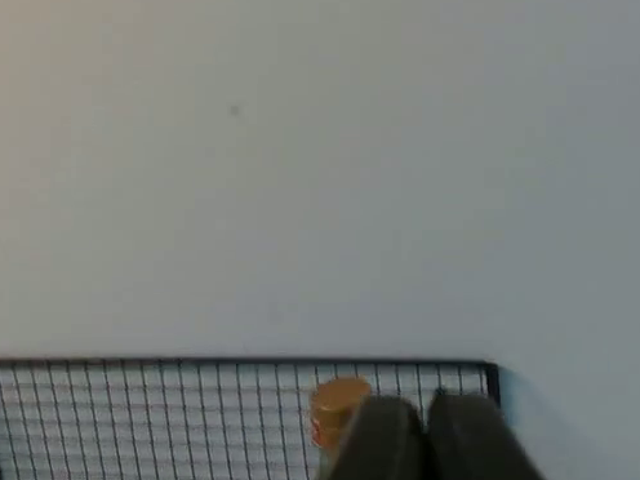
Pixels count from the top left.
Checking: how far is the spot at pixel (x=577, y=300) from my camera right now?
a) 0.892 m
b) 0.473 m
b
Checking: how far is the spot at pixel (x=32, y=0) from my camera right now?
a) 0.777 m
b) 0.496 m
b
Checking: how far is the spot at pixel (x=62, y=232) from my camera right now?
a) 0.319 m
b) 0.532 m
b
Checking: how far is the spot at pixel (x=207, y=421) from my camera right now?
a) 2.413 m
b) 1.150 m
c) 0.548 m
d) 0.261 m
c
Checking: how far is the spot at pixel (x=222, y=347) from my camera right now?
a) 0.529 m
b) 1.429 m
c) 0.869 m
a
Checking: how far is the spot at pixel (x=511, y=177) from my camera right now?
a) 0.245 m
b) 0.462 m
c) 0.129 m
b
